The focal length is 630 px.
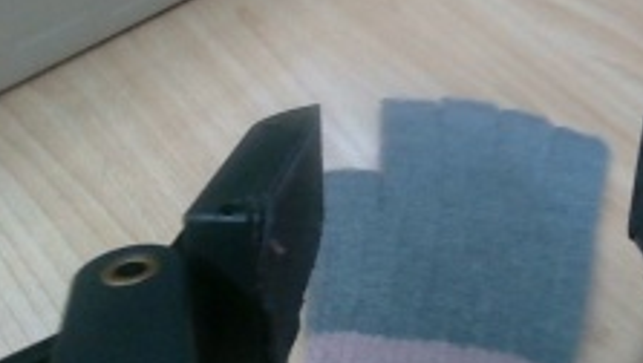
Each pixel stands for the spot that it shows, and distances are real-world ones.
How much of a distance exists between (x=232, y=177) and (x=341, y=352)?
0.430 ft

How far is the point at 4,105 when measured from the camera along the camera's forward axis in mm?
277

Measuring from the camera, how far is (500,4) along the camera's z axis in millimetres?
295

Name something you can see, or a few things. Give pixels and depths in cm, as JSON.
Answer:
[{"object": "grey-pink glove", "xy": [457, 257], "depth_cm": 21.3}]

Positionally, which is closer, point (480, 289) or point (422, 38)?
point (480, 289)

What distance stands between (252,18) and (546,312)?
0.186 m

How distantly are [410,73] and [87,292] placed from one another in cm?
22.3

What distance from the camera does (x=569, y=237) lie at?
21.5 cm

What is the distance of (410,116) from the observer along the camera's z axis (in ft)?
0.830

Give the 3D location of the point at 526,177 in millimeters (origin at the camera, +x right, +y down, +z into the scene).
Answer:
(77, -1, 229)

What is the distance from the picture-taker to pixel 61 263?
0.237 m

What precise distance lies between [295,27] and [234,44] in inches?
1.13

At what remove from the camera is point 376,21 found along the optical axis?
0.293m

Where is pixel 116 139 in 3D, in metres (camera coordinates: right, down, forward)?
(-0.080, -0.017, 0.264)

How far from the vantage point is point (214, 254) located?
0.074m

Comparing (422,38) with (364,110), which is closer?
(364,110)

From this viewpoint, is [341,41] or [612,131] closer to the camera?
[612,131]

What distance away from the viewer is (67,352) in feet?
0.200
